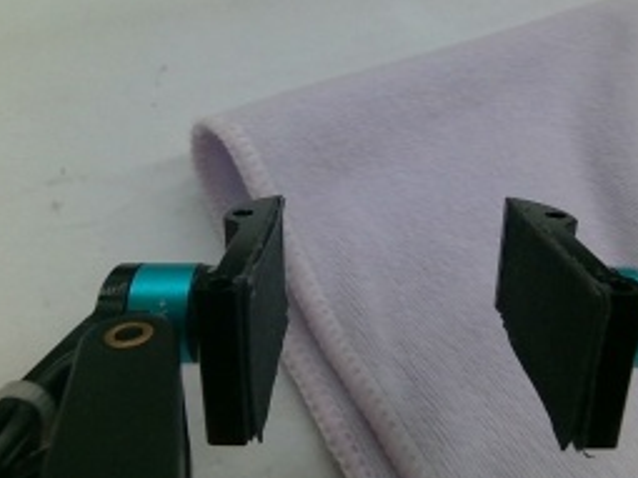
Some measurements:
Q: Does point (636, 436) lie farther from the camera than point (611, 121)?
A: no
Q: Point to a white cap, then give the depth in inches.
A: I'd need a view that shows the white cap, and this one doesn't.
